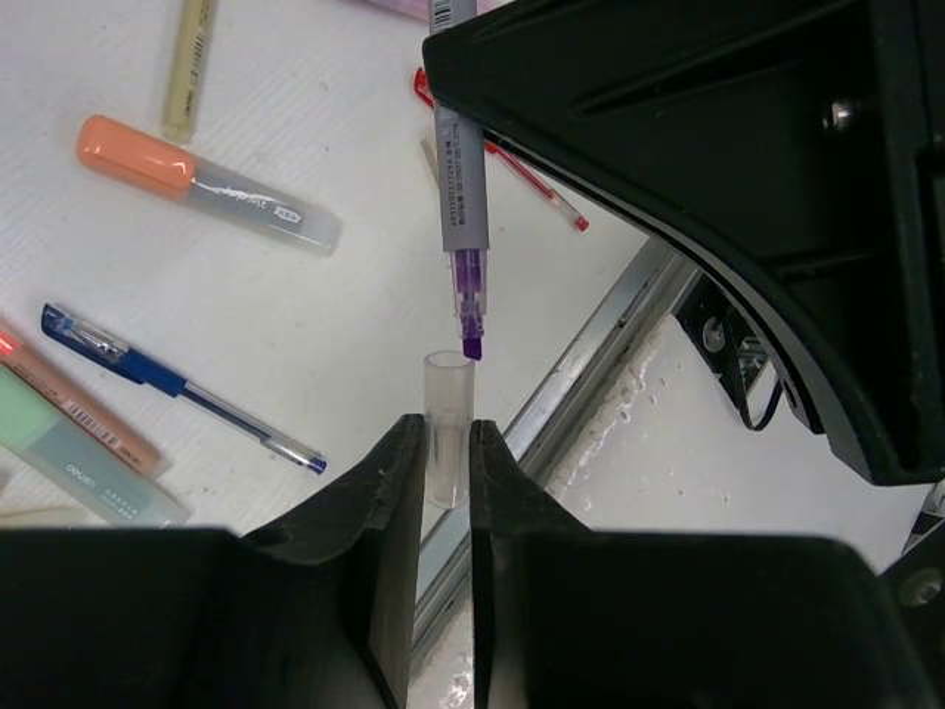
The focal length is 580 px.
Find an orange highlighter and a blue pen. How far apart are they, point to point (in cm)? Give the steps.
Orange highlighter: at (112, 148), depth ≈ 24.5 cm
Blue pen: at (83, 338), depth ≈ 25.2 cm
Difference across the image ≈ 8.3 cm
Depth difference = 25.2 - 24.5 = 0.7 cm
Straight-line distance = sqrt(difference across the image^2 + depth difference^2) = sqrt(8.3^2 + 0.7^2) = 8.3 cm
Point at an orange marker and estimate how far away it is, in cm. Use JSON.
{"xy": [99, 417], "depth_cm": 25.6}
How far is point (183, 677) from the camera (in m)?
0.03
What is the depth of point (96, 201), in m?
0.26
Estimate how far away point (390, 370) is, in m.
0.33
